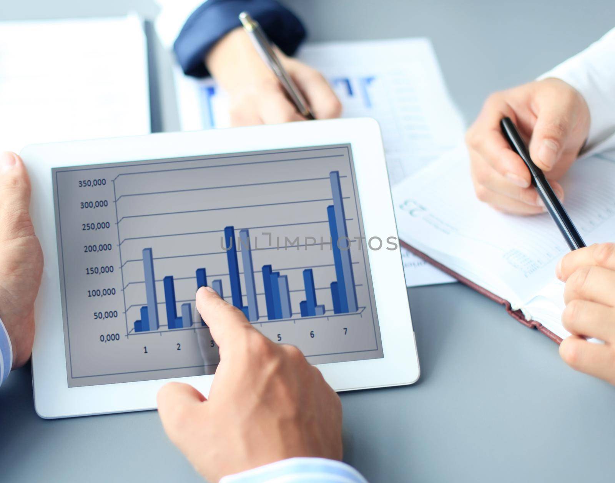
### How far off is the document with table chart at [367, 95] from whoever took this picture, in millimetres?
about 663 mm

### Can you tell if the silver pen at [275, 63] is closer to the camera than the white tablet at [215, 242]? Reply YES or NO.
NO

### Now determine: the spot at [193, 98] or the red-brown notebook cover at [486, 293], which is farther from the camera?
the spot at [193, 98]

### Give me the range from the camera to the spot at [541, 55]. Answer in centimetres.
about 69.7 cm

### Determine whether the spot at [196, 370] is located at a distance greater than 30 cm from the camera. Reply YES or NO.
YES

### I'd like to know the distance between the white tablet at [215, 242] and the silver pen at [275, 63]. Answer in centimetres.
about 19.4 cm

